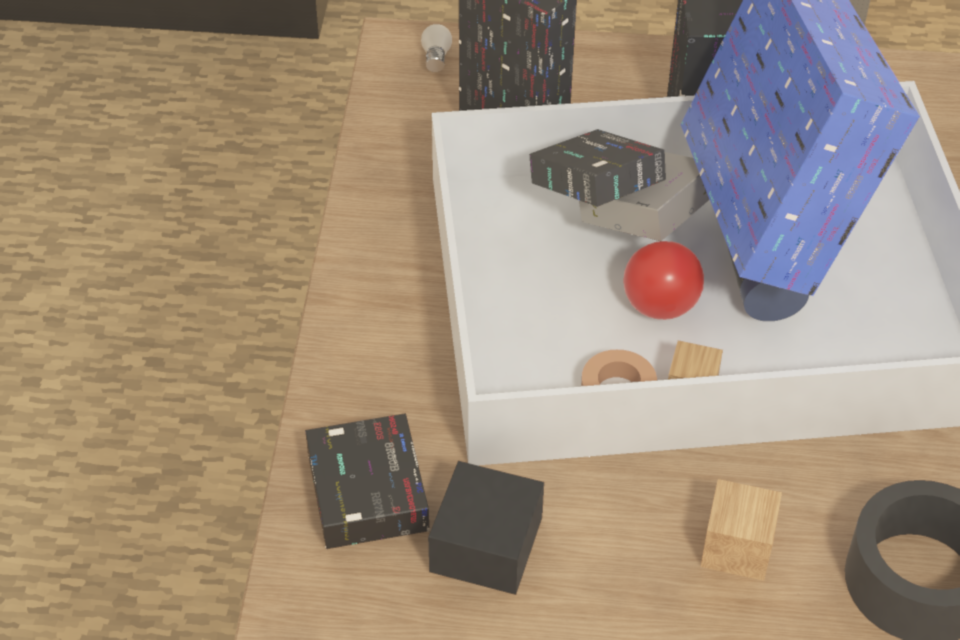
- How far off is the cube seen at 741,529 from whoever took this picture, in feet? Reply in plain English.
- About 3.8 ft from the camera.
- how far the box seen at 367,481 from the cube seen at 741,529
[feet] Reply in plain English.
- Roughly 0.9 ft.
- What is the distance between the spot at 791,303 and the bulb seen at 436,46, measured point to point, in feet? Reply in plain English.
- Approximately 1.4 ft.
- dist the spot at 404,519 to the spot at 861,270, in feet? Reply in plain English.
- Roughly 1.4 ft.
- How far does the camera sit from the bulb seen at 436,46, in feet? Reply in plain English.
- It's roughly 5.0 ft from the lens.
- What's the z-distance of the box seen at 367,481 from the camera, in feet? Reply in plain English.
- Roughly 4.0 ft from the viewpoint.
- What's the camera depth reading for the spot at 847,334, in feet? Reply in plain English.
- I'd estimate 4.4 ft.
